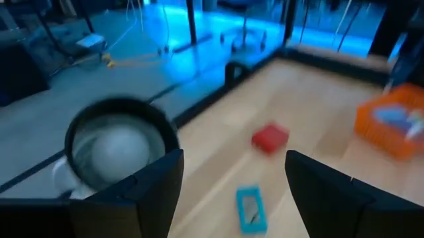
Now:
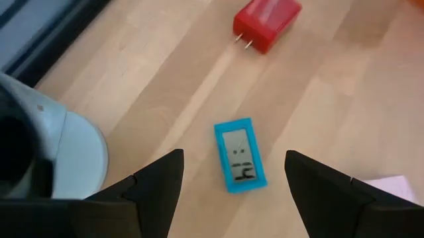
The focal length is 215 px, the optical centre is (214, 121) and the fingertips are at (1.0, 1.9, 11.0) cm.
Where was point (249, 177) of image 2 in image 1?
[257, 223]
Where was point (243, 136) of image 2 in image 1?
[254, 198]
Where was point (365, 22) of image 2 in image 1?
[332, 143]
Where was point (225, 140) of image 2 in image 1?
[243, 200]
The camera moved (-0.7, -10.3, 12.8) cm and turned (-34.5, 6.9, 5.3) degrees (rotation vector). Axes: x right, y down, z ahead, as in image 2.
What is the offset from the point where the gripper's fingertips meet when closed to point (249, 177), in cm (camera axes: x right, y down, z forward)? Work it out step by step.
Match in image 1: (257, 223)
Lens distortion: small
With the camera's turn undone = (257, 223) rotated by (34.5, -6.9, -5.3) degrees = (230, 83)
Parallax in y = 83 − 177 = -94 px
Pixels from centre = 83 − 121 = -38 px
Depth = (focal length × move down − pixels from centre × move ahead) / parallax = (215 × (-10.3) − (-38) × 12.8) / (-94) = (-2214.5 − (-486.4)) / (-94) = -1728.1 / (-94) = 18.4 cm
Right of the camera = (x − centre x) × depth / focal length = (249 − 214) × 18.4 / 215 = 3.0 cm
Down from the camera = (y − centre y) × depth / focal length = (177 − 121) × 18.4 / 215 = 4.8 cm
From the fingertips = (right, down, depth) − fingertips = (3.0, 4.8, 18.4) − (1.0, 1.9, 11.0) = (2.0, 2.9, 7.4) cm
Is that point where the fingertips would close? no
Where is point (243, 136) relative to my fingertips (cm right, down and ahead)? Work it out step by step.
Match in image 1: (254, 198)
Lens distortion: small
With the camera's turn undone = (254, 198) rotated by (34.5, -6.9, -5.3) degrees = (227, 61)
Parallax in y = 61 − 136 = -75 px
Pixels from centre = 61 − 121 = -60 px
Depth = (focal length × move down − pixels from centre × move ahead) / parallax = (215 × (-10.3) − (-60) × 12.8) / (-75) = (-2214.5 − (-768)) / (-75) = -1446.5 / (-75) = 19.3 cm
Right of the camera = (x − centre x) × depth / focal length = (243 − 214) × 19.3 / 215 = 2.6 cm
Down from the camera = (y − centre y) × depth / focal length = (136 − 121) × 19.3 / 215 = 1.3 cm
From the fingertips = (right, down, depth) − fingertips = (2.6, 1.3, 19.3) − (1.0, 1.9, 11.0) = (1.6, -0.6, 8.3) cm
Is that point where the fingertips would close? no
